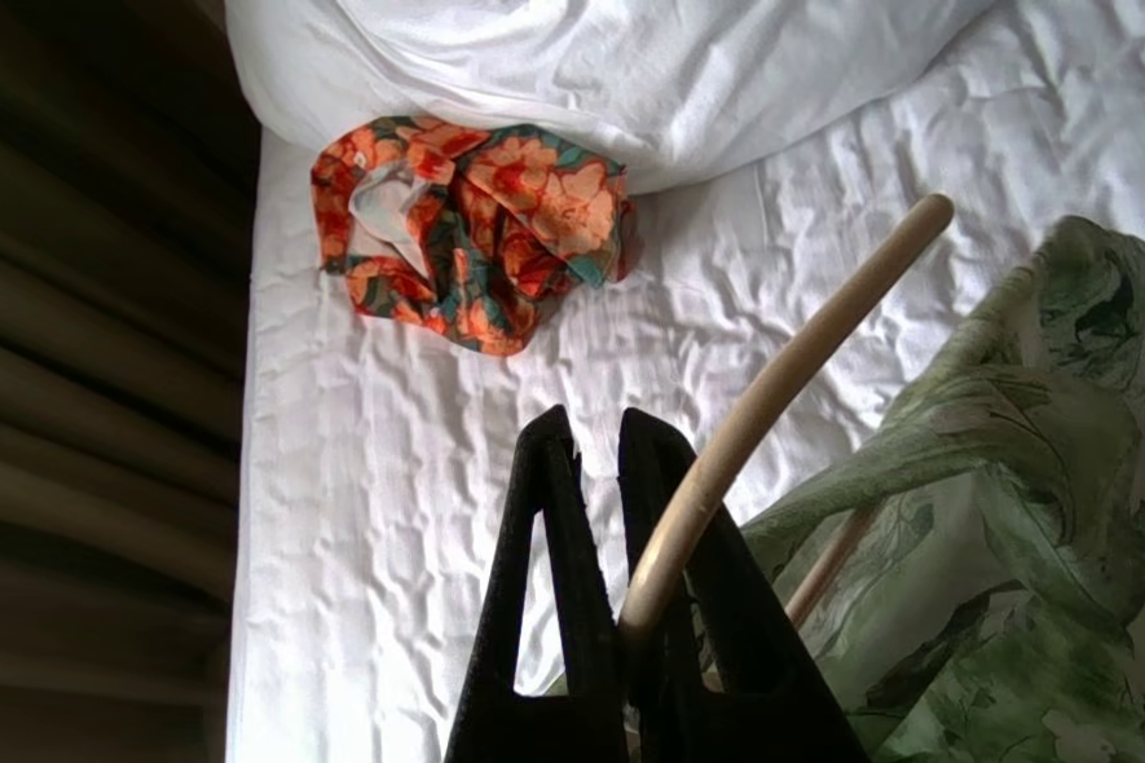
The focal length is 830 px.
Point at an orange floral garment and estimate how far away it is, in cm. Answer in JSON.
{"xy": [509, 204], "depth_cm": 83.6}
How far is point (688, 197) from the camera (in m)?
0.860
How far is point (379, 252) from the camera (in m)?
0.993
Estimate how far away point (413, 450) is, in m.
0.922
